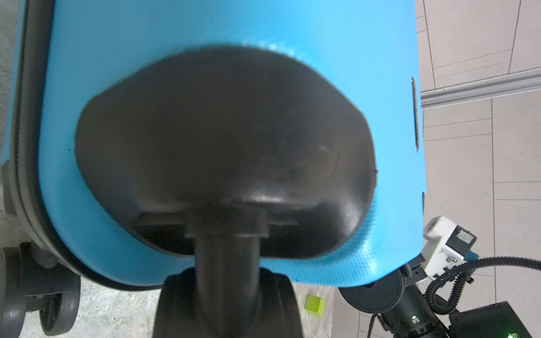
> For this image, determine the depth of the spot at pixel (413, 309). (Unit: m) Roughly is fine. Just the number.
0.37
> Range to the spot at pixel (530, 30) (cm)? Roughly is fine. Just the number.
64
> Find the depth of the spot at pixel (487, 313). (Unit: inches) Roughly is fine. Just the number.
14
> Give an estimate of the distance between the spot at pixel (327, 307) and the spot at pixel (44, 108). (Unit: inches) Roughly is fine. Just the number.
28
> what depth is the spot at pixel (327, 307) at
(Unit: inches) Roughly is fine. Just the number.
26
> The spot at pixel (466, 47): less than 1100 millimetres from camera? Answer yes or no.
yes
